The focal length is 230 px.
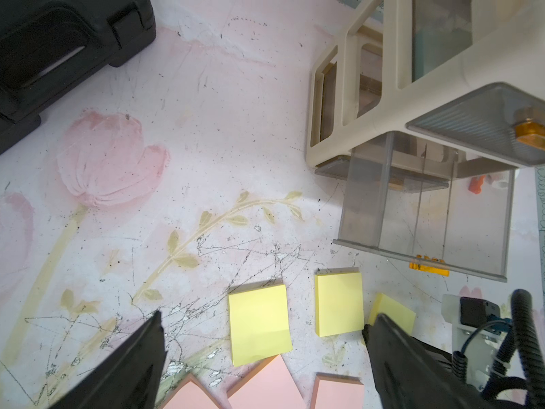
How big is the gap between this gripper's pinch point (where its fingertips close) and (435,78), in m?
0.176

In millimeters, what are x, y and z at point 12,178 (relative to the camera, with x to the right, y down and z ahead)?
(-267, -25, 229)

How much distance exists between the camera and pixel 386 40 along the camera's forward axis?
20.2cm

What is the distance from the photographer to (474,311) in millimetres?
272

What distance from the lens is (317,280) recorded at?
0.330 metres

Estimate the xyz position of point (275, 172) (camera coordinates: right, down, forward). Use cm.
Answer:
(0.4, -4.3, 32.9)

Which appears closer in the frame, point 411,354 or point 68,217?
point 411,354

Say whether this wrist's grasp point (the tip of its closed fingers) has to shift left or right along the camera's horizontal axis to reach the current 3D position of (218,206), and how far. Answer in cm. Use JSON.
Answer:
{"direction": "left", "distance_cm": 6.9}

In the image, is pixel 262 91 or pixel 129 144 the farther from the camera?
pixel 262 91

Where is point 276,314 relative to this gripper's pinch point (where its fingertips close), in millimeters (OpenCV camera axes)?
(7, 85, 207)

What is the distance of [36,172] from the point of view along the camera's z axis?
0.236 m

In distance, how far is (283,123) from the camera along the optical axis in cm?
34.0

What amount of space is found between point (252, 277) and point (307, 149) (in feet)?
0.607

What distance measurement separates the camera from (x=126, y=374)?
2.78 inches

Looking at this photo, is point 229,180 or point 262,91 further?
point 262,91

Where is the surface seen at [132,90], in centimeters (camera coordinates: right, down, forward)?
(-17.1, -13.1, 27.4)

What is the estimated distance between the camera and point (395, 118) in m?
0.189

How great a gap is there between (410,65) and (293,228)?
0.710ft

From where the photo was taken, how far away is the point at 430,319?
40.5 cm

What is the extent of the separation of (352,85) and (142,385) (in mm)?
299

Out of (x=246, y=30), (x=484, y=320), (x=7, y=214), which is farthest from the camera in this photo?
(x=246, y=30)

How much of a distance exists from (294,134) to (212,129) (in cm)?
12.0

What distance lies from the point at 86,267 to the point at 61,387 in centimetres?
11.1

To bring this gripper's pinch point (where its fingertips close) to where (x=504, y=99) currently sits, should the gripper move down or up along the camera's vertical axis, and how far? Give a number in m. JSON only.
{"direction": "up", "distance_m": 0.112}

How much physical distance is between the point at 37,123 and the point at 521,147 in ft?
1.560

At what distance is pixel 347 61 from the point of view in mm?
268

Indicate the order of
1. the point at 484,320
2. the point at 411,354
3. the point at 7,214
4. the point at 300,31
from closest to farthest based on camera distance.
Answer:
the point at 411,354, the point at 7,214, the point at 484,320, the point at 300,31
